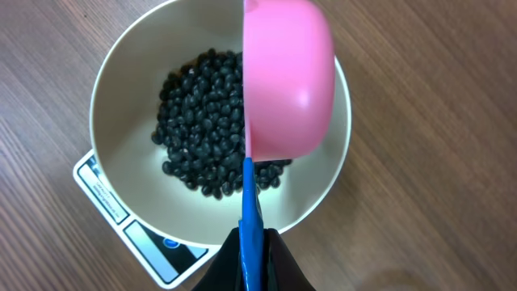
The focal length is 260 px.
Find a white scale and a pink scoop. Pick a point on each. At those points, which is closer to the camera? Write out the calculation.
White scale: pixel (171, 259), depth: about 24.3 cm
Pink scoop: pixel (287, 56), depth: about 10.2 cm
Comparison: 10.2 < 24.3
Closer: pink scoop
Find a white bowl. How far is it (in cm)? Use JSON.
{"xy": [187, 27], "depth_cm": 19.6}
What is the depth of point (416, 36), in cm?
27.5
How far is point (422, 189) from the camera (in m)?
0.264
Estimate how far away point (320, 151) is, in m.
0.195
